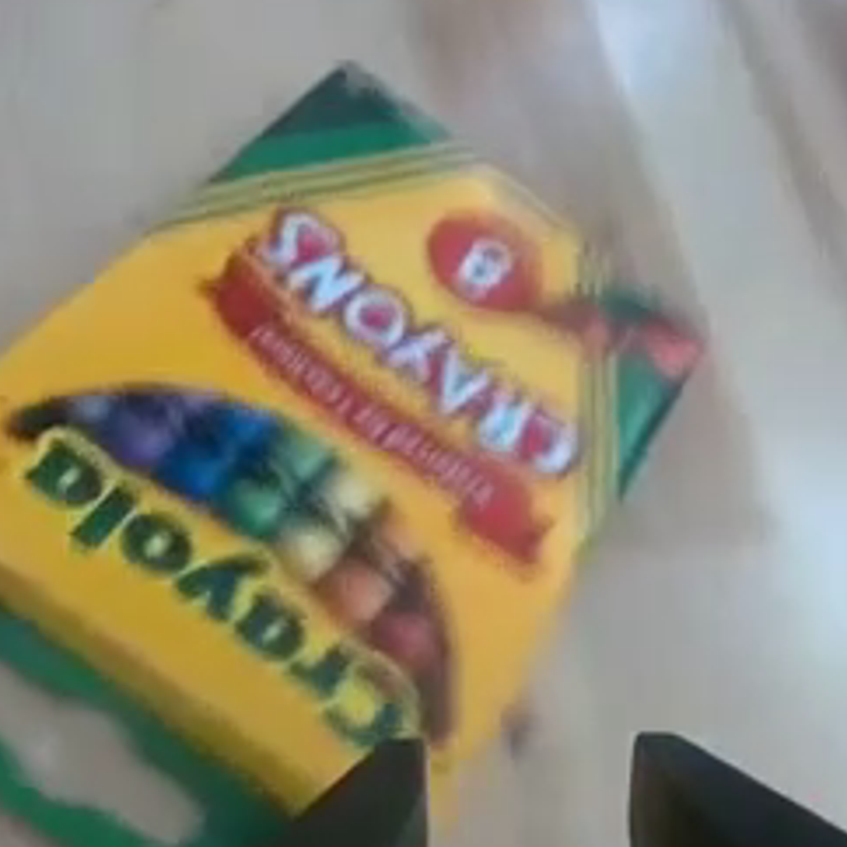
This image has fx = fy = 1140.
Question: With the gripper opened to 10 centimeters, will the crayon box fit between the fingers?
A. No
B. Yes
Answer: B

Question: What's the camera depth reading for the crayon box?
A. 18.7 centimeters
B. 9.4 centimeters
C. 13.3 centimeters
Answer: C

